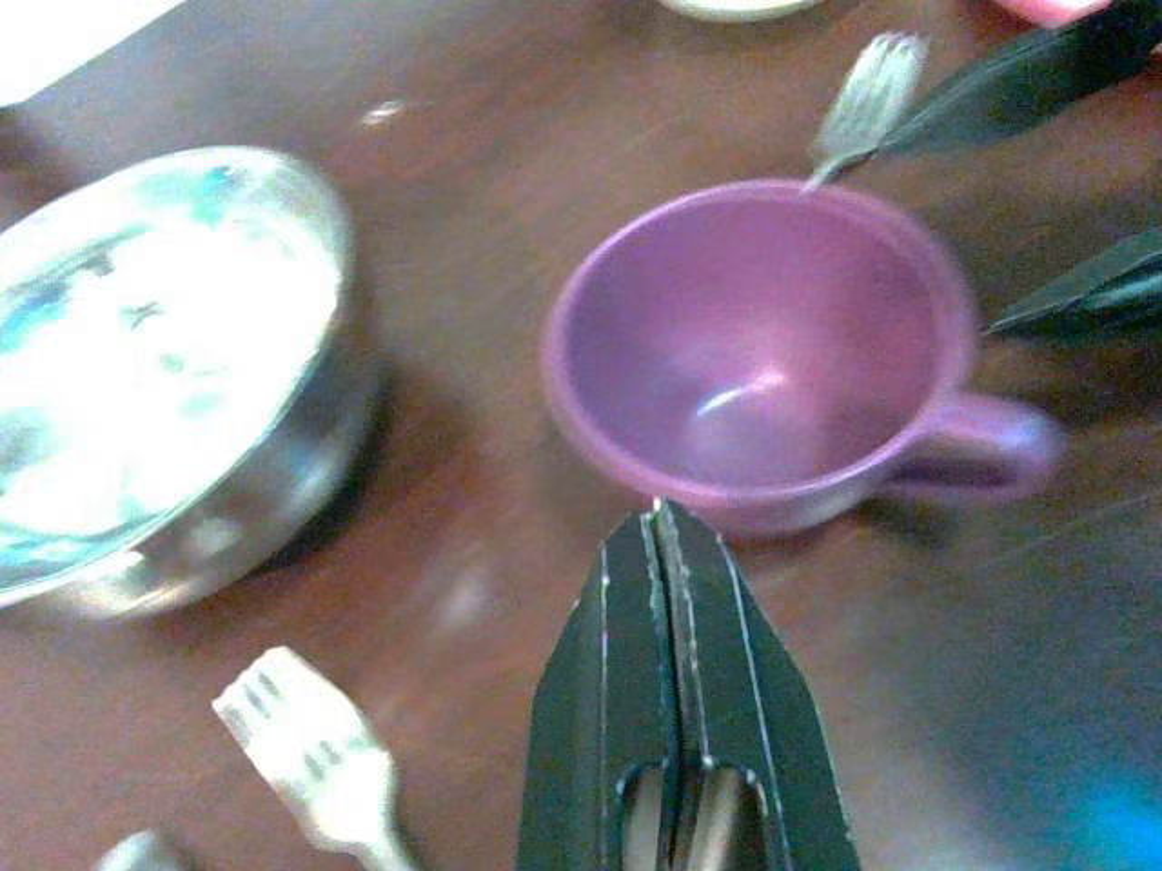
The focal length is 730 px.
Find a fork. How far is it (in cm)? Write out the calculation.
Position in the image: (300, 730)
Edge pixels: (284, 801), (373, 735)
Size in the image = √((373 - 284)² + (801 - 735)²) = 111 px
Actual size ≈ 3.1 cm
Depth = focal length × actual size / size in the image = 730 × 3.1 / 111 = 20.4 cm
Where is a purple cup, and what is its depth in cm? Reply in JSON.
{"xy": [759, 345], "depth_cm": 23.8}
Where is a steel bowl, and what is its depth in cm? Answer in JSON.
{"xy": [187, 371], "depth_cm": 26.1}
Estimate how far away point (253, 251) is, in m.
0.268
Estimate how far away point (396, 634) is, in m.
0.227
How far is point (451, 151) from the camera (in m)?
0.356
